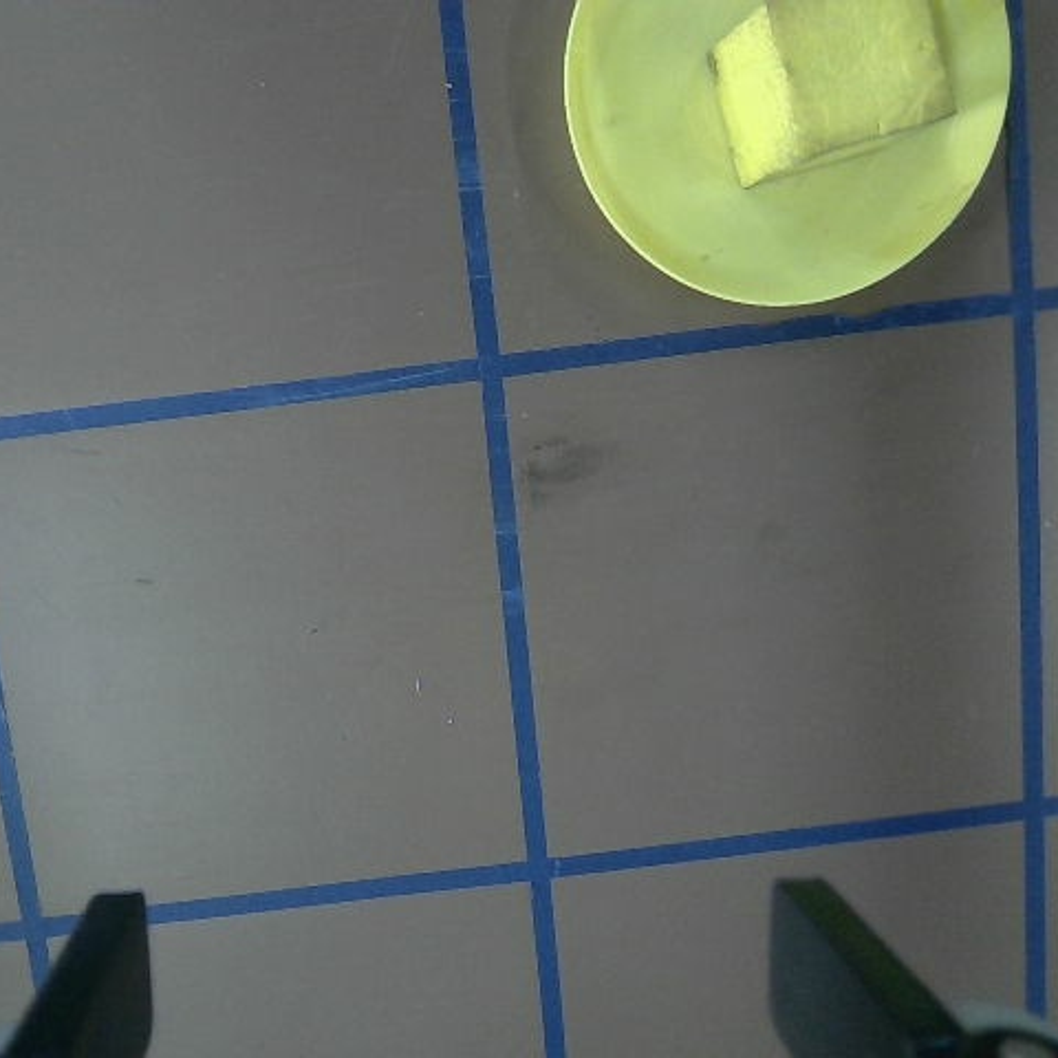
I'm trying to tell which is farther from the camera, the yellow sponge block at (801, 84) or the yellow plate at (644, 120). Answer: the yellow plate
